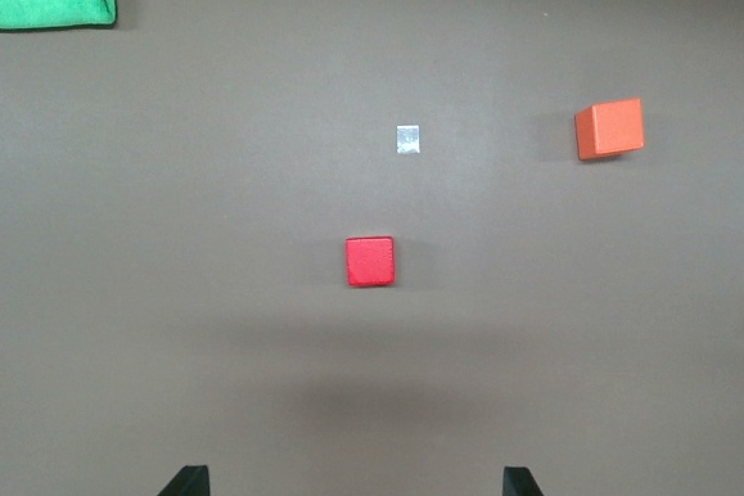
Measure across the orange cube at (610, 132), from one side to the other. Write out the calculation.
Physical size ~ 5.1 cm
Opposite edges: (606, 103), (613, 154)
Apparent size = sqrt((613 - 606)**2 + (154 - 103)**2) = 51 px
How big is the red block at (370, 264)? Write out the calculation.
Physical size ~ 5.1 cm
Opposite edges: (369, 237), (371, 285)
Apparent size = sqrt((371 - 369)**2 + (285 - 237)**2) = 48 px
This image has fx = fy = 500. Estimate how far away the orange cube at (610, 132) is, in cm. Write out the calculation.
Depth = focal length * physical size / apparent size = 500 * 5.1 / 51 = 50.0 cm
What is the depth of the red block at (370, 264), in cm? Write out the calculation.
Depth = focal length * physical size / apparent size = 500 * 5.1 / 48 = 53.1 cm
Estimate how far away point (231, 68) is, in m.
0.536
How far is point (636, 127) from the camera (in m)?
0.498
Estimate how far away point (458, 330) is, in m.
0.575
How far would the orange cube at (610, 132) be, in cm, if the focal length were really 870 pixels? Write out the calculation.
Depth = focal length * physical size / apparent size = 870 * 5.1 / 51 = 87.0 cm
